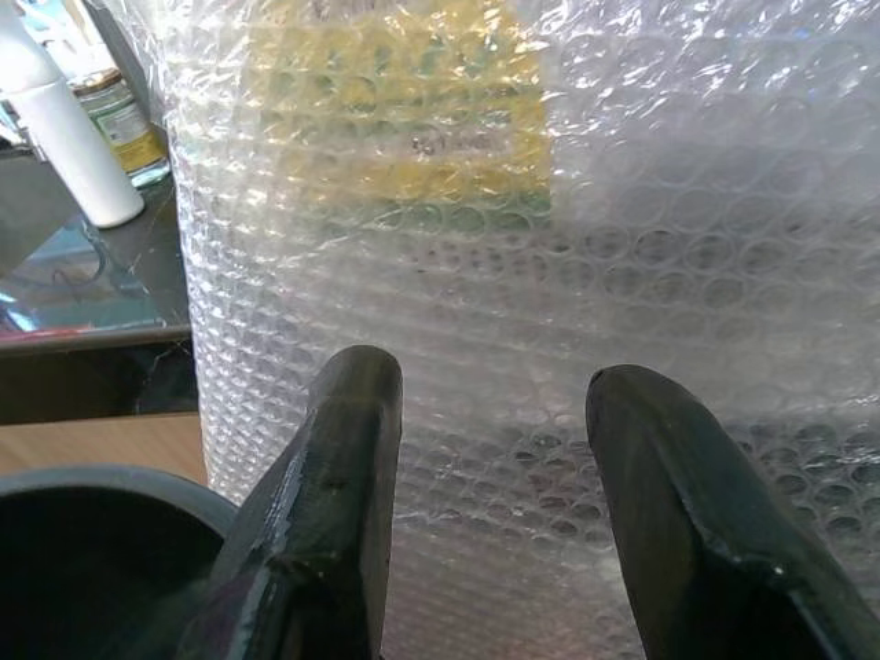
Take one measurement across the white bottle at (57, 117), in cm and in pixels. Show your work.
Physical span ≈ 5.8 cm
Opposite edges: (29, 137), (79, 103)
Span in the image = √((79 − 29)² + (137 − 103)²) = 60 px
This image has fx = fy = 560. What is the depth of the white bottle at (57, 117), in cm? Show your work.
Distance from the camera = focal length × physical span / span in the image = 560 × 5.8 / 60 = 54.1 cm
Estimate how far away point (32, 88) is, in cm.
51.8
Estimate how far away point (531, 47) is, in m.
0.10
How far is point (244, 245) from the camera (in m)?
0.16
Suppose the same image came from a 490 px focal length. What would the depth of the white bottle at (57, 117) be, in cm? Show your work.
Distance from the camera = focal length × physical span / span in the image = 490 × 5.8 / 60 = 47.4 cm
